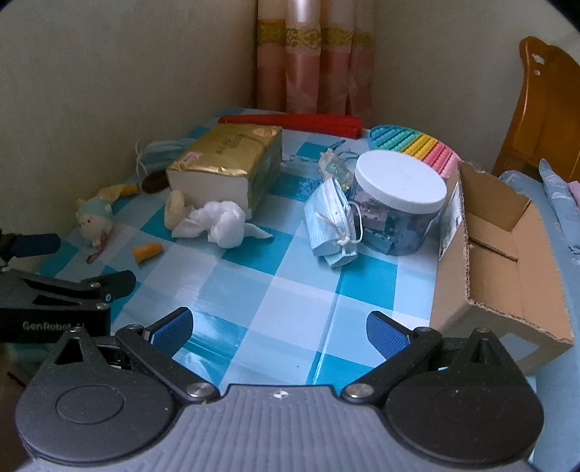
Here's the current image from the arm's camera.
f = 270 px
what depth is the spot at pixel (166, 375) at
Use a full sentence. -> The spot at pixel (166, 375) sits 0.060m from the camera.
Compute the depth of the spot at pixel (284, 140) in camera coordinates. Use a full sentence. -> The spot at pixel (284, 140) sits 0.440m from the camera.
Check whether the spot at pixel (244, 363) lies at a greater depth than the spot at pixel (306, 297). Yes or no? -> No.
